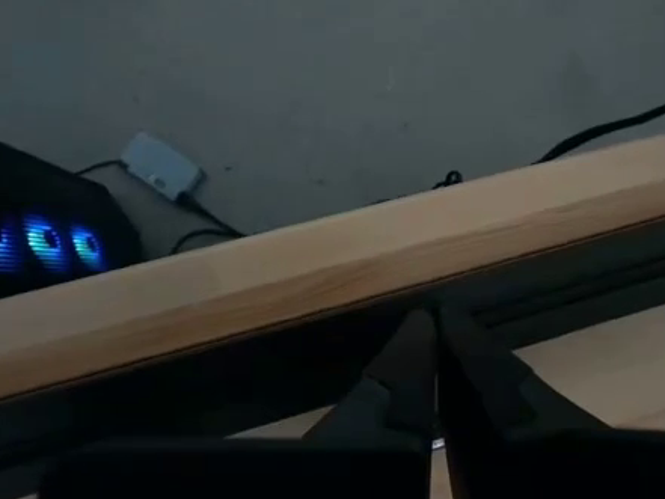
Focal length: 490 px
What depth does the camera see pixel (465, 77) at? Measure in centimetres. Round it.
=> 77
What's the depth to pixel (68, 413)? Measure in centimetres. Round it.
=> 10
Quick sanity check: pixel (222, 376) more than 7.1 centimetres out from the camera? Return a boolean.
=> True
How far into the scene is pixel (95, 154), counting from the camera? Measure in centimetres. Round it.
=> 78
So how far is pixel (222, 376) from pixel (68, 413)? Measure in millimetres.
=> 31
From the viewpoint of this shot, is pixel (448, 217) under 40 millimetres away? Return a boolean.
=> False
